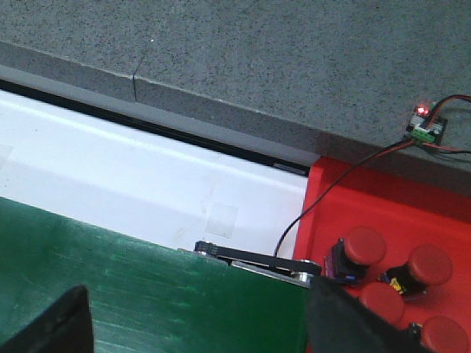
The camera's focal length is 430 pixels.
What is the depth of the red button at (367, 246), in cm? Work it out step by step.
Real size ≈ 3.7 cm
Edge pixels: (344, 246), (385, 246)
Apparent size = 385 - 344 = 41 px
Distance from the camera = focal length · real size / apparent size = 430 · 3.7 / 41 = 38.8 cm
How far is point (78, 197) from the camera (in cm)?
48.1
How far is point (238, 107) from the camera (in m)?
0.441
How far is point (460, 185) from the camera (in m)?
0.433
